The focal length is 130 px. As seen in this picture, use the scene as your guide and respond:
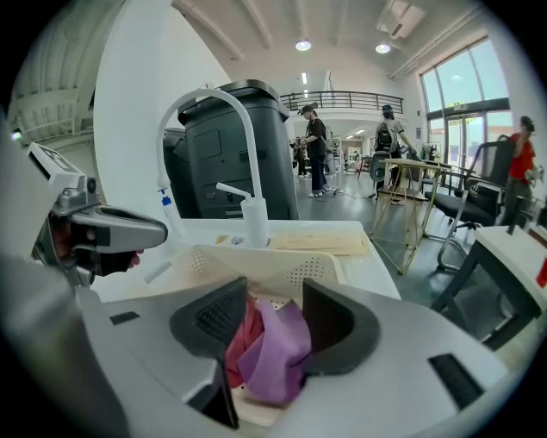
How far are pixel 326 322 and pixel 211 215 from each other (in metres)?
0.729

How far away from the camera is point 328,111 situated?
3.828 m

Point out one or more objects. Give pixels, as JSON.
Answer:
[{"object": "purple towel", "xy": [274, 344]}]

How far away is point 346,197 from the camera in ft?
7.250

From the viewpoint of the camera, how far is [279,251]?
10.32 inches

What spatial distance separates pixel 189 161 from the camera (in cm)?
60.4

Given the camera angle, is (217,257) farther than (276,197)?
No

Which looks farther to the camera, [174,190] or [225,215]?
[174,190]

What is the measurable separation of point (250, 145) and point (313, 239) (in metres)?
0.234

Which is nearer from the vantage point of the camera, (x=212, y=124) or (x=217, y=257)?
(x=217, y=257)

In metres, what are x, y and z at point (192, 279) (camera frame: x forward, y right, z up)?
(0.292, -0.212, -0.159)

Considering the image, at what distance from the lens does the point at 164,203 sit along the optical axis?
353 millimetres

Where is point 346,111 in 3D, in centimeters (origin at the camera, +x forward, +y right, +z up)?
(362.0, 273.9, 401.9)

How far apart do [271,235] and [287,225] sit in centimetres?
5.5

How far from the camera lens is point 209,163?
1.859ft

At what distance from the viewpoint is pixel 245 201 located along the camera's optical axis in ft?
0.911

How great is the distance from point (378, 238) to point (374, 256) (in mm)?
1076

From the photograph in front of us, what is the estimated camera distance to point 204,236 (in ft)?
1.232
